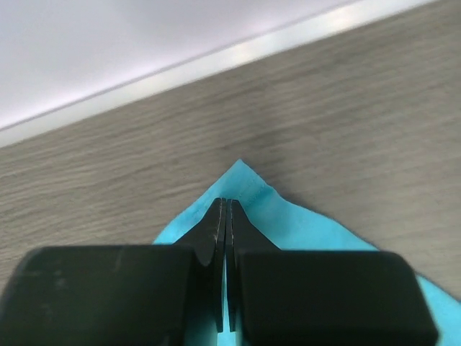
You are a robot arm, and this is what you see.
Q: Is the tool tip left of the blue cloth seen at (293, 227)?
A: Yes
